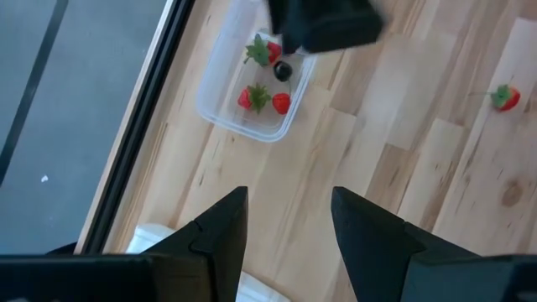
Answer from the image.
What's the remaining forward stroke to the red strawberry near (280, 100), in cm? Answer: about 25.7cm
